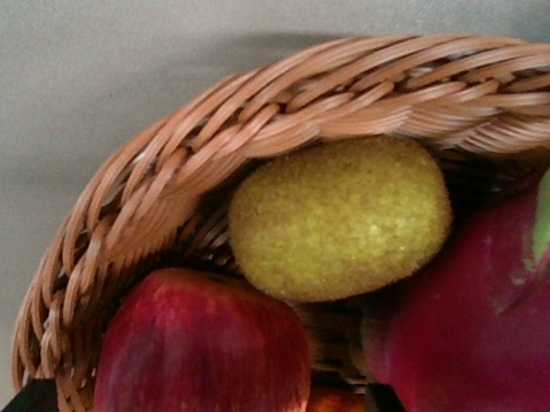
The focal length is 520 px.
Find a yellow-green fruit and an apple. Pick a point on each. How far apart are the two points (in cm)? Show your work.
Yellow-green fruit: at (341, 216), depth ≈ 13.6 cm
Apple: at (200, 377), depth ≈ 14.9 cm
Gap across the image ≈ 6.0 cm
Depth gap = 14.9 - 13.6 = 1.3 cm
Distance = sqrt(gap across the image^2 + depth gap^2) = sqrt(6.0^2 + 1.3^2) = 6.1 cm
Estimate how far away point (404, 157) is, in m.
0.142
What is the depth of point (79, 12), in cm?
18.0
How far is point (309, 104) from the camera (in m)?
0.132
